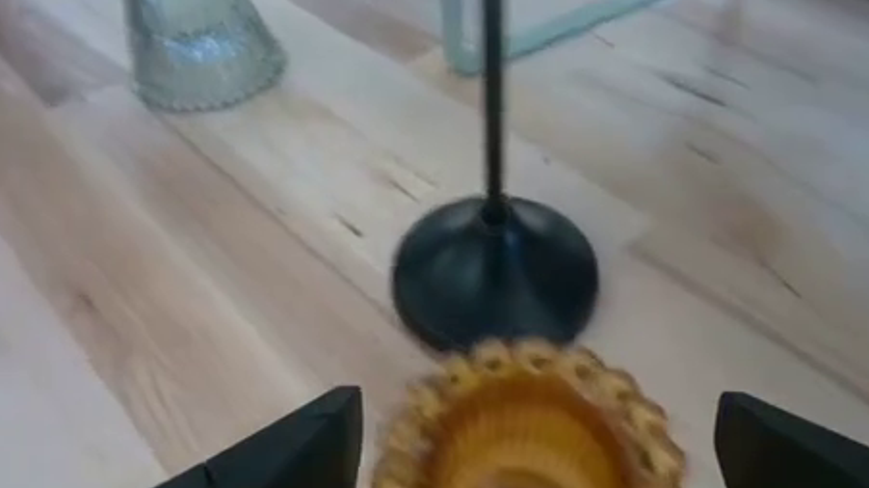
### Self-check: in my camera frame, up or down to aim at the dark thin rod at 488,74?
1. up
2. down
1

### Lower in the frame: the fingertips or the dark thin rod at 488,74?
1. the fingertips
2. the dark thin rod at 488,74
1

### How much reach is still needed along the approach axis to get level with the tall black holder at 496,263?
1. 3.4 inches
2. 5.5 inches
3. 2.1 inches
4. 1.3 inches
1

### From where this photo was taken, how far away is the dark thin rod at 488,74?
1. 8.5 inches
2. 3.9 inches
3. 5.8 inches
3

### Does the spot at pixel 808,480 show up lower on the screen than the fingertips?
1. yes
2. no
1

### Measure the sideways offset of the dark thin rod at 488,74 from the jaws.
left 0.4 inches

